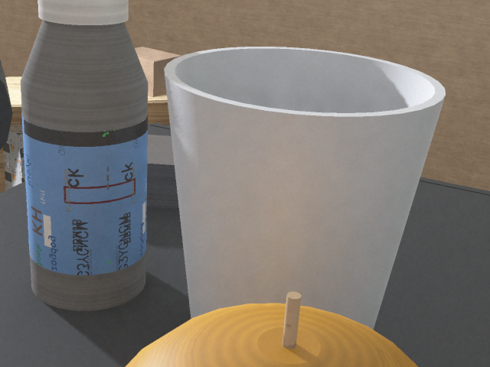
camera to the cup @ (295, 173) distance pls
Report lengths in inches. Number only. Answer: 7.3
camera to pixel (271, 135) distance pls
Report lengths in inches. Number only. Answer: 7.1
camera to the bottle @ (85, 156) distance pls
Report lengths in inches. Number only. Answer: 9.7
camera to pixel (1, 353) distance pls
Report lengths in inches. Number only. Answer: 9.5
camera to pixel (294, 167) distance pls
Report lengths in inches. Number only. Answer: 7.3
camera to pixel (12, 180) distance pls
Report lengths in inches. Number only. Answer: 62.7
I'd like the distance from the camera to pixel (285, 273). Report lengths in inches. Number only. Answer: 7.9
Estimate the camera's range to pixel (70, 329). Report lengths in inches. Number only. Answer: 10.1
